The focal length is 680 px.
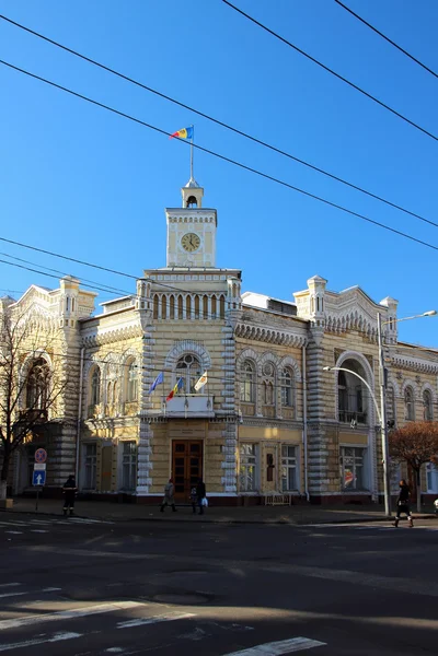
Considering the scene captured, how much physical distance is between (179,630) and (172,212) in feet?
109

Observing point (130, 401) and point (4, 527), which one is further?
point (130, 401)

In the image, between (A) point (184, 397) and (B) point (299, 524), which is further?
(A) point (184, 397)

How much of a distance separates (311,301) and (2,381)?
1989 centimetres

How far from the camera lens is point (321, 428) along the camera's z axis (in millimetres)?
38938

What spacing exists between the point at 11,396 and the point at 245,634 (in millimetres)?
34749

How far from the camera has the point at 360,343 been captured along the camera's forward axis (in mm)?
42719

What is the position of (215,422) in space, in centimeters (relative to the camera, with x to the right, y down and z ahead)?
(-19, 481, 3472)

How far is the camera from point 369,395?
4306 centimetres

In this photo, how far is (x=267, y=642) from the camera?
7.48 m

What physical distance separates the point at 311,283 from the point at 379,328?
693cm

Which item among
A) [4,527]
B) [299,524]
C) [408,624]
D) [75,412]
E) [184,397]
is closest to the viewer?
[408,624]

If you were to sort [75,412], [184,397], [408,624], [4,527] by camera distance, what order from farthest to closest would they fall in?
1. [75,412]
2. [184,397]
3. [4,527]
4. [408,624]

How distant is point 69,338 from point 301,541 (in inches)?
994

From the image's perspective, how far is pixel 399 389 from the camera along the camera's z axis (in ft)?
151

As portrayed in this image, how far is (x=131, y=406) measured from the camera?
36.9 meters

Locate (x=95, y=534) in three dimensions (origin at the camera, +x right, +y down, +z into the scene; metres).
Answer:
(-3.72, 6.24, 20.67)

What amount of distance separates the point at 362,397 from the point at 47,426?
1956 centimetres

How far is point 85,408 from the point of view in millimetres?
40625

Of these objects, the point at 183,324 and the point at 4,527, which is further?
the point at 183,324

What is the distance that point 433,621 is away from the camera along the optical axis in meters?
8.62

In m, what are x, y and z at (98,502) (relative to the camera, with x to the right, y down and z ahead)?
(-6.58, 9.50, 37.22)

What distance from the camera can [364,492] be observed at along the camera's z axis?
40875 millimetres
